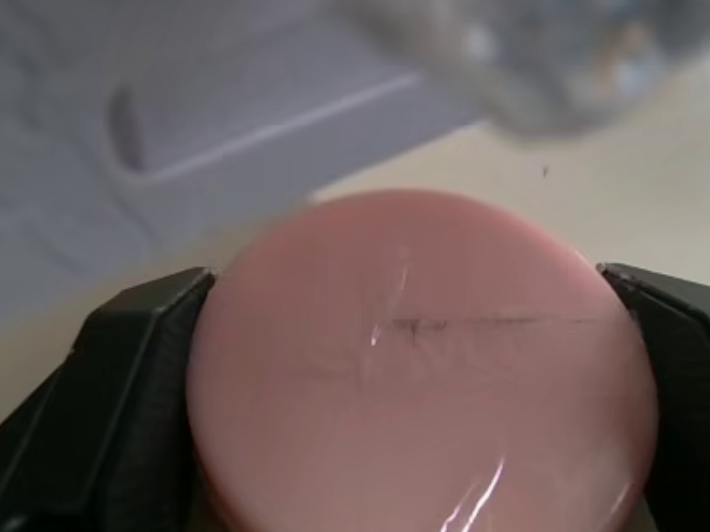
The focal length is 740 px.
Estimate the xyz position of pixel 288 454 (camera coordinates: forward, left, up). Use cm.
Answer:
(7.4, 0.7, -1.9)

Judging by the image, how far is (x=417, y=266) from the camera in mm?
86

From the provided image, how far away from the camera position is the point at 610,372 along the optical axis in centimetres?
8.0

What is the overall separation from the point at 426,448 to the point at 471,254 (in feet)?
0.079

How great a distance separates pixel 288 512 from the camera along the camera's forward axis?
0.072 metres

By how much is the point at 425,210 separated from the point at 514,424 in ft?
0.092

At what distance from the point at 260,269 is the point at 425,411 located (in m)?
0.025

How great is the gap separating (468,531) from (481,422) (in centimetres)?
1.1

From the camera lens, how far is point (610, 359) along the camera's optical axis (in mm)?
81

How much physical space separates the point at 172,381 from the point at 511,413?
35 mm

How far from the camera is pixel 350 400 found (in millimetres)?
78

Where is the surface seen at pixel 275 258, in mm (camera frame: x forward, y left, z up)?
(86, 9, 1)

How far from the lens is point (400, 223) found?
0.293ft

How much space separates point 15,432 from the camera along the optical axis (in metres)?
0.064

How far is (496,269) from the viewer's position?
86 millimetres

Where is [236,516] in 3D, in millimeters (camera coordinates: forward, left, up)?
(73, 12, -24)

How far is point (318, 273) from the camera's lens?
0.279 feet
